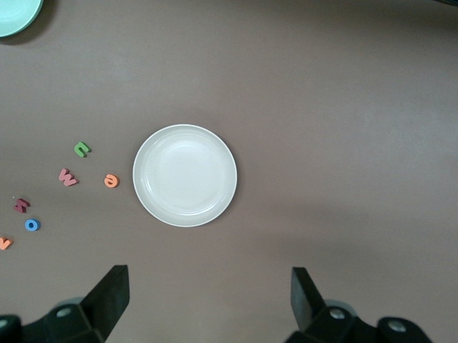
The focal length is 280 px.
The real-world width of the plate located at (x=184, y=169) is close to 19.7 cm.
The distance between the lens and the plate located at (x=184, y=169) is 54.4 cm.
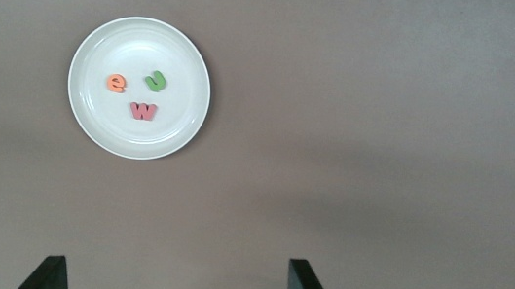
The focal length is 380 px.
The distance between the lens and the plate located at (x=139, y=80) is 53.7 cm.
